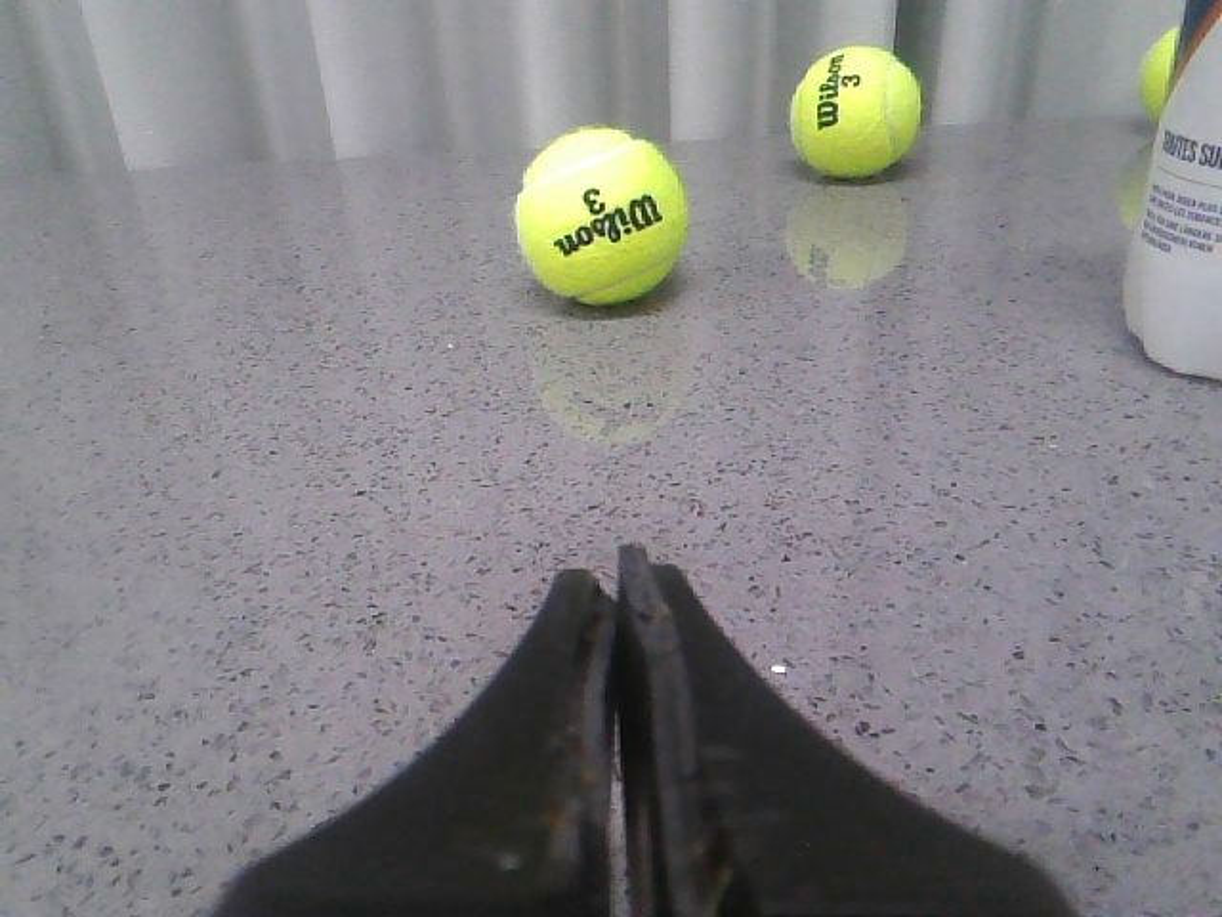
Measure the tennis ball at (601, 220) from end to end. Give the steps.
True size: about 6.8 cm
Edges: (601, 127), (601, 304)
Size in pixels = 304 - 127 = 177 px
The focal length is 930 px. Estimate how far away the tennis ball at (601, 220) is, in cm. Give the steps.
Distance = focal length * true size / size in pixels = 930 * 6.8 / 177 = 35.7 cm
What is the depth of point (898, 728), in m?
0.18
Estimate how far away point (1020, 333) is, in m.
0.33
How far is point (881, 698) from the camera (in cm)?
19.0
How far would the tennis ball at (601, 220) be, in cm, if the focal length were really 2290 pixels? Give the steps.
Distance = focal length * true size / size in pixels = 2290 * 6.8 / 177 = 88.0 cm
